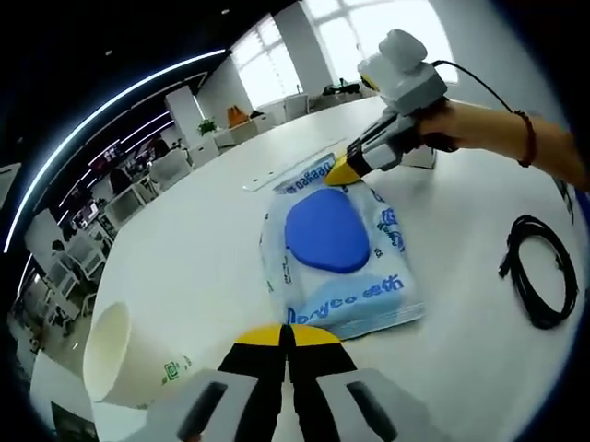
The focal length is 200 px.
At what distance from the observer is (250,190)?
360 millimetres

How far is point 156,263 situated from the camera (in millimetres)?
281

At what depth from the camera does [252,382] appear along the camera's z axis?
0.173 feet

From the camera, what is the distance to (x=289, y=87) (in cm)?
267.1

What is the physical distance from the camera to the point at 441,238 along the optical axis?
0.148 meters

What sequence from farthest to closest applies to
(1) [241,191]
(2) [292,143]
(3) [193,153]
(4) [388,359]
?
(3) [193,153] → (2) [292,143] → (1) [241,191] → (4) [388,359]

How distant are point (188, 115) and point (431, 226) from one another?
17.791 feet

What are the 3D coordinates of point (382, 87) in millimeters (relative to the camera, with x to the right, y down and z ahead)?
(82, -133, 128)

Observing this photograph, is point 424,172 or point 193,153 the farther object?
point 193,153

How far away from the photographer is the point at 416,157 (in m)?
0.244

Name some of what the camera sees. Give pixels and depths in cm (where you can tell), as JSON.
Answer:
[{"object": "coiled black cable", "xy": [541, 276]}, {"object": "white table", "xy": [193, 249], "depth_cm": 27.1}, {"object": "white paper cup", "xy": [124, 359]}, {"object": "pale blue wipes pack", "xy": [343, 267], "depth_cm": 14.4}]

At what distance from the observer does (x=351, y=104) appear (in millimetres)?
987

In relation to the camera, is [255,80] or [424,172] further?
[255,80]

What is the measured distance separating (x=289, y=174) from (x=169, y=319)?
307 millimetres

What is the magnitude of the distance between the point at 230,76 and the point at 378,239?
194.69 inches

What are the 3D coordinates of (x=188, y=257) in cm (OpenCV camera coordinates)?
(-15.4, 3.6, 25.8)

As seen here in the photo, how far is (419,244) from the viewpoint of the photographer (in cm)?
15.4

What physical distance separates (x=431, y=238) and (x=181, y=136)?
5.463m
